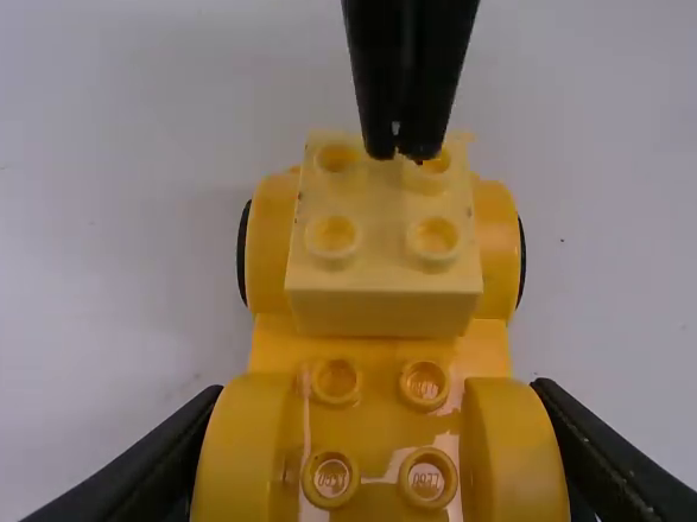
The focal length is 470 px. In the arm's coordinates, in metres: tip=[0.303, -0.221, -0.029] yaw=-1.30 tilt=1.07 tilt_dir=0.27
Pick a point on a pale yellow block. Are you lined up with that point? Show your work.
Pale yellow block: at (382, 301)
Spot straight below the gripper: (378, 409)
Error right in the image ≈ 0.000 m
Error up in the image ≈ 0.012 m
Image right, in the arm's axes = (cos(yaw), sin(yaw)) = (cos(-1.30), sin(-1.30)) = (0.267, -0.964)
Image up, in the arm's axes = (-sin(yaw), cos(yaw)) = (0.964, 0.267)
Move = error right · image right + error up · image up = 0.000 · (0.267, -0.964) + 0.012 · (0.964, 0.267) = (0.012, 0.003) m
Target = tip + move = (0.303, -0.221) + (0.012, 0.003) = (0.315, -0.218) m
Length of the move = √(0.012² + 0.003²) = 0.012 m
Lined up (within 0.02 m)? 0.012 < 0.02, so yes
